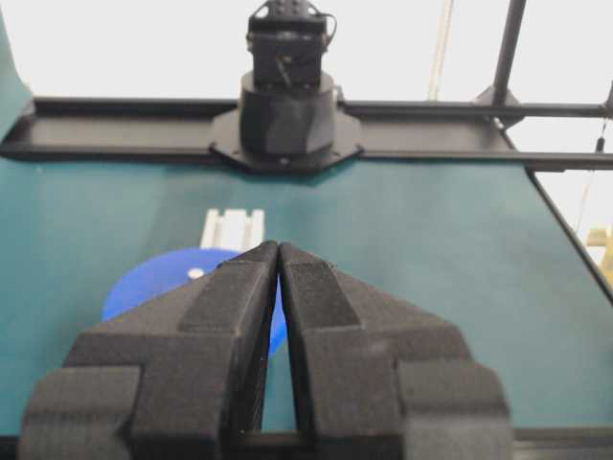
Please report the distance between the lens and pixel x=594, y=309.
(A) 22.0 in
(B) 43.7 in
A
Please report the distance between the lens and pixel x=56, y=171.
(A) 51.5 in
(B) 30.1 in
B
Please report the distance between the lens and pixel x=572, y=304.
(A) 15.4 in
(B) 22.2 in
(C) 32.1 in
B
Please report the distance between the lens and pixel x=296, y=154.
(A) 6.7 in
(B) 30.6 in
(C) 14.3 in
B
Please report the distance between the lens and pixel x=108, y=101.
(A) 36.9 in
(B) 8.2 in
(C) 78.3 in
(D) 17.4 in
A
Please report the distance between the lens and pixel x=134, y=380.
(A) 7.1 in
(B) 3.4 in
B
